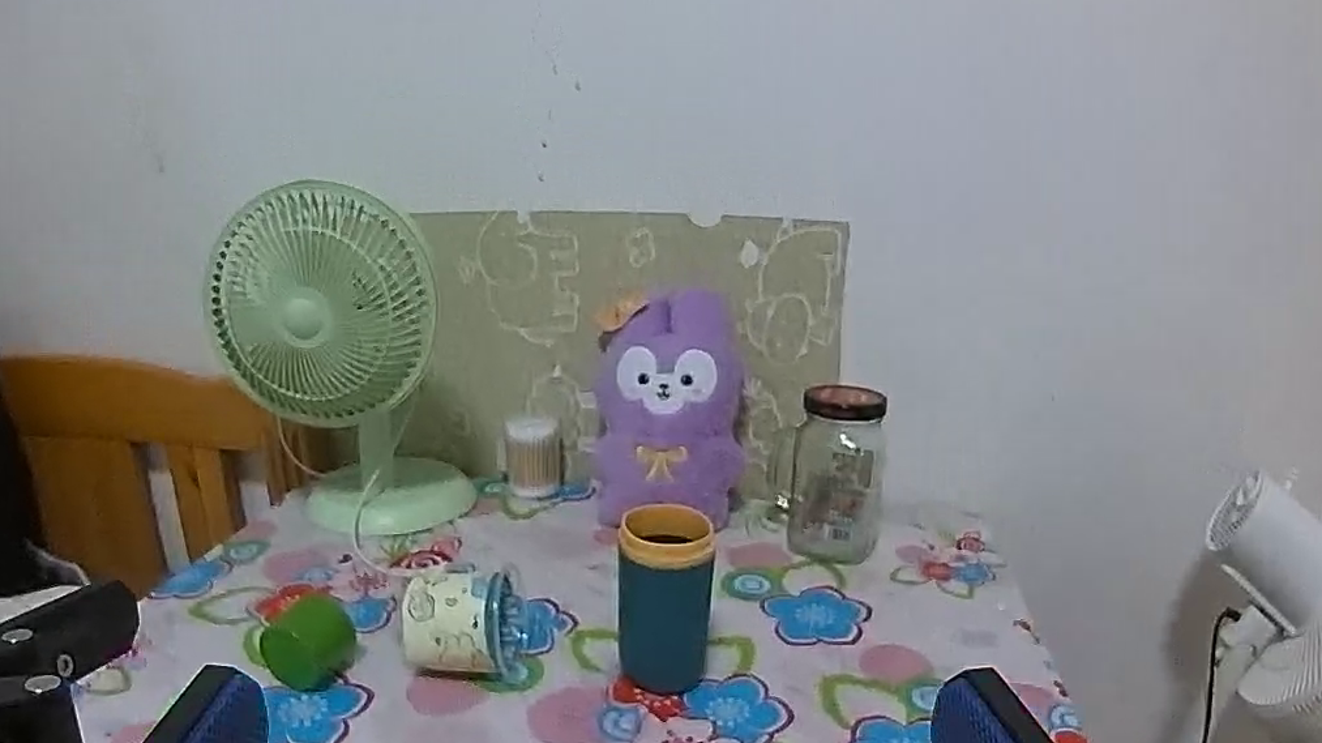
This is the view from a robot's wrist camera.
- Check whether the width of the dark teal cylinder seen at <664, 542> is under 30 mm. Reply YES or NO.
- NO
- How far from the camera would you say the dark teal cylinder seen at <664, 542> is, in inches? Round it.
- Looks like 20 in.
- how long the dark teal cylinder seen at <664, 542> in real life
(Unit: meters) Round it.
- 0.12 m, roughly.
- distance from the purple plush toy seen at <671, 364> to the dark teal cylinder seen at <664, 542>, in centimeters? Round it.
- I'd say 27 cm.
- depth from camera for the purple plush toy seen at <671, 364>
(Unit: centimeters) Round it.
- Its depth is about 73 cm.
